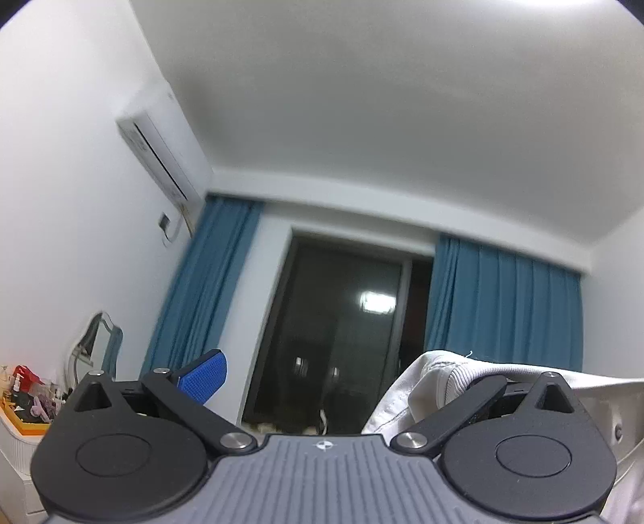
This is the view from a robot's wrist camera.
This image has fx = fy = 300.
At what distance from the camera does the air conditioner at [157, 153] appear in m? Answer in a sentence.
I'd say 1.41 m.
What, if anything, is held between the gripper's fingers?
Nothing visible
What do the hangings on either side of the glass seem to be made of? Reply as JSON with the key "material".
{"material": "fabric"}
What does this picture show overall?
A low, upward-looking view past a dark grey gripper into a white-walled room with blue curtains, a dark window and a wall-mounted air conditioner.
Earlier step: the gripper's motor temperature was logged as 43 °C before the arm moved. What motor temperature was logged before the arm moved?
43 °C
